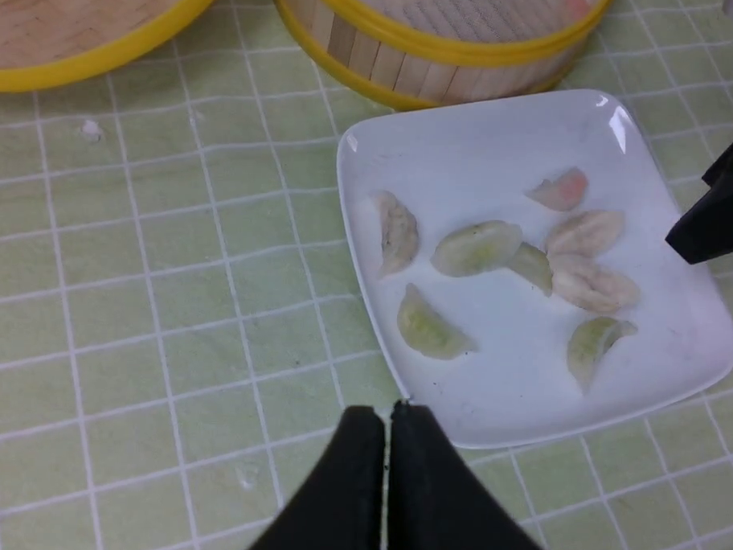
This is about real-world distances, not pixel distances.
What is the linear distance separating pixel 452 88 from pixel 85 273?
0.887 ft

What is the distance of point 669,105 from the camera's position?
22.75 inches

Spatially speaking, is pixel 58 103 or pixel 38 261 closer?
pixel 38 261

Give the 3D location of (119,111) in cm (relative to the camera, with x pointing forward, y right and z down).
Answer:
(48.6, -16.4, -10.9)

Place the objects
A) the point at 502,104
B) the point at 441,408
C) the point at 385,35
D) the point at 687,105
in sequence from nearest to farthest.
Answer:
the point at 441,408
the point at 385,35
the point at 502,104
the point at 687,105

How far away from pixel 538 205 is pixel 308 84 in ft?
0.607

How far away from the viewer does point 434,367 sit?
0.446m

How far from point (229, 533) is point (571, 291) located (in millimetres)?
265

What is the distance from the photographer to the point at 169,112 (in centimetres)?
49.2

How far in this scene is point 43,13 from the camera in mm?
480

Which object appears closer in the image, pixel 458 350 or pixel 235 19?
pixel 458 350

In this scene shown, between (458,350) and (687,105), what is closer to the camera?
(458,350)

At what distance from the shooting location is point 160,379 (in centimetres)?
42.1

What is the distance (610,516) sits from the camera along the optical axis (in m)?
0.437

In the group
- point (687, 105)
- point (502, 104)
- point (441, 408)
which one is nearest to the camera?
point (441, 408)

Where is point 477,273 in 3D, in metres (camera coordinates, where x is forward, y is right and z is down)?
(0.480, 0.074, -0.001)

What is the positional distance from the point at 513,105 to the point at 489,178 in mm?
57

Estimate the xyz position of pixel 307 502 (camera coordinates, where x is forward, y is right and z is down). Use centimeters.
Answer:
(8.4, -0.7, 2.6)

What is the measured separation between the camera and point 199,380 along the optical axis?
42.4 centimetres

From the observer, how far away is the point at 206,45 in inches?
20.43

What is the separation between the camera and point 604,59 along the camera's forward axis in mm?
584

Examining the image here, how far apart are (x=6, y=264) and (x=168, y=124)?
0.136 meters

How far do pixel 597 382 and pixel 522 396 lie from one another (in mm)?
51
